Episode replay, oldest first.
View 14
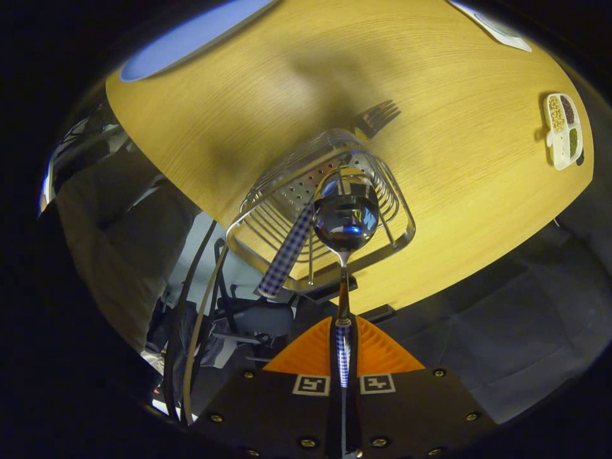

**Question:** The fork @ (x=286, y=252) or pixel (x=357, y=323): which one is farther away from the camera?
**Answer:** fork @ (x=286, y=252)

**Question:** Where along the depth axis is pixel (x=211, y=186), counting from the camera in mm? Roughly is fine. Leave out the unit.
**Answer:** 213

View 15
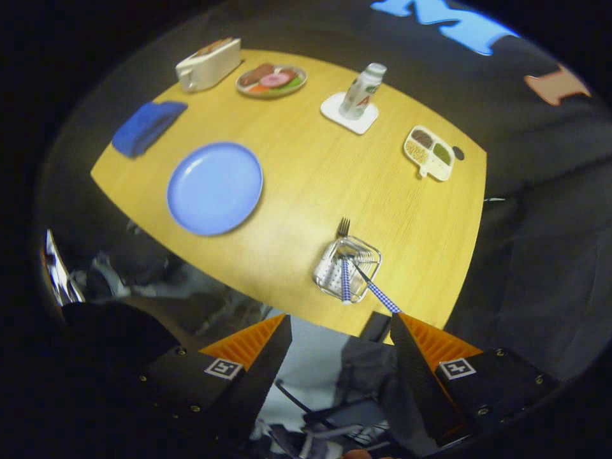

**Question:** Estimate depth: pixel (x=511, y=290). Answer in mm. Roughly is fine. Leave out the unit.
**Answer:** 364

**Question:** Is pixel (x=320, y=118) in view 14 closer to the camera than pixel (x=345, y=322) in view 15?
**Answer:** yes

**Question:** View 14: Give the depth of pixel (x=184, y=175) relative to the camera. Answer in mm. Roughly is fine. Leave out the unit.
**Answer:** 203

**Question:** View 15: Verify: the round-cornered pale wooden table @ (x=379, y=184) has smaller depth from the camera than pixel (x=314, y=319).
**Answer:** no

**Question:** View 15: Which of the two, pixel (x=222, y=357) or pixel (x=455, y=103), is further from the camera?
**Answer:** pixel (x=455, y=103)

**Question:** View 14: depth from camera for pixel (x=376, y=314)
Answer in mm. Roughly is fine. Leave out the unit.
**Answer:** 340

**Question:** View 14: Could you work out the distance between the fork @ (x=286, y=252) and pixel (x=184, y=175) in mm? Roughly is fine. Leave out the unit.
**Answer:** 167

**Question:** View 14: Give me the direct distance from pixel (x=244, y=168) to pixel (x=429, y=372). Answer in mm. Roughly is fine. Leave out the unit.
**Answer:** 228

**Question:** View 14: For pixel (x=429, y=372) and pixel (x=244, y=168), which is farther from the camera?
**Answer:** pixel (x=244, y=168)

